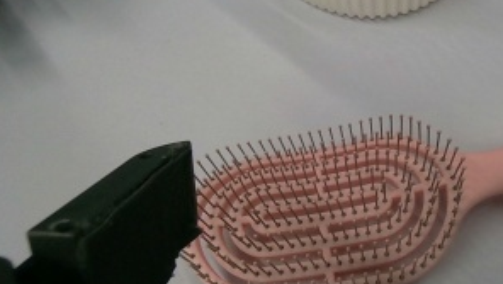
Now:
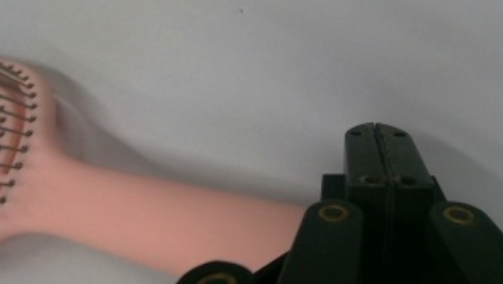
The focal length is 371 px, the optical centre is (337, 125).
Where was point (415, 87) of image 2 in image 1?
out of view
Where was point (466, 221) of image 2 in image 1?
on the gripper
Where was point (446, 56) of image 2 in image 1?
out of view
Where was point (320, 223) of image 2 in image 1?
on the gripper
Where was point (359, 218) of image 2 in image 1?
on the gripper
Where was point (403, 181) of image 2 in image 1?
on the gripper
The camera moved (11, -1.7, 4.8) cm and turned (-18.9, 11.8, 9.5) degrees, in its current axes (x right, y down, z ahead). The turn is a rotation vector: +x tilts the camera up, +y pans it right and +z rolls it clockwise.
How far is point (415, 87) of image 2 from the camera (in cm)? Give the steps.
In image 1: out of view, so can't triangulate
Depth by eye ≈ 12.6 cm
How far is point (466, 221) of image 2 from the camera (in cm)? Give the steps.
In image 1: it moves with the camera, so can't triangulate
Depth by eye ≈ 6.9 cm
